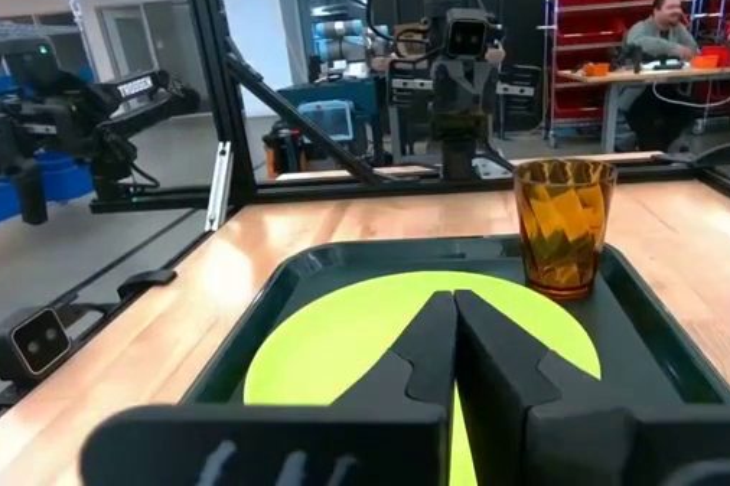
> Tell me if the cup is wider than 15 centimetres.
no
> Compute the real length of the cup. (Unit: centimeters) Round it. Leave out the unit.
13
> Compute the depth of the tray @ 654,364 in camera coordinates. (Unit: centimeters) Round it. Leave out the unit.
33
